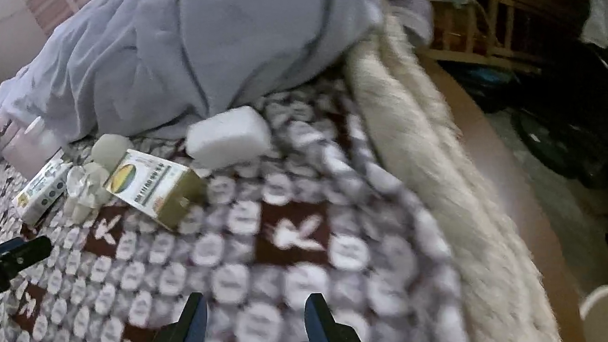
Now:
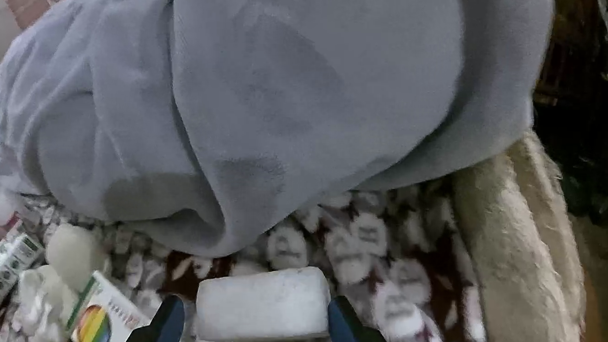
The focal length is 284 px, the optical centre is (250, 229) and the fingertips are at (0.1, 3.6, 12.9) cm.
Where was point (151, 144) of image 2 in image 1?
[169, 68]
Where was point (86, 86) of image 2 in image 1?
[129, 43]
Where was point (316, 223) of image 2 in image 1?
[262, 104]
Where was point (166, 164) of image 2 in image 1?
[177, 79]
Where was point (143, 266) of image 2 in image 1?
[159, 150]
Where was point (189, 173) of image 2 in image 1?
[190, 82]
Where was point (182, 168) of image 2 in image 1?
[186, 80]
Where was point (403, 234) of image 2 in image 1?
[318, 107]
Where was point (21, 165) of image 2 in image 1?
[76, 101]
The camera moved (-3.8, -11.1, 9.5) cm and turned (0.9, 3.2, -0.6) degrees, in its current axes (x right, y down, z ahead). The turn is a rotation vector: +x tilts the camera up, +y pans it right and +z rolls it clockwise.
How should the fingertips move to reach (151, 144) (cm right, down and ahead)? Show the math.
Match in image 1: (169, 68)
Lens distortion: too large to triangulate
Estimated depth ≈ 14.2 cm
Right of the camera ≈ -5.4 cm
Down from the camera ≈ -4.6 cm
From the fingertips = (right, down, depth) − fingertips = (-5.4, -4.6, 14.2) − (0.1, 3.6, 12.9) = (-5.5, -8.2, 1.3) cm
Between the fingers? no
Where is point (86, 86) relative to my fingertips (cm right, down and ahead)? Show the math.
Match in image 1: (129, 43)
Lens distortion: too large to triangulate
Estimated depth ≈ 13.9 cm
Right of the camera ≈ -10.3 cm
Down from the camera ≈ -9.0 cm
From the fingertips = (right, down, depth) − fingertips = (-10.3, -9.0, 13.9) − (0.1, 3.6, 12.9) = (-10.4, -12.6, 1.0) cm
Between the fingers? no
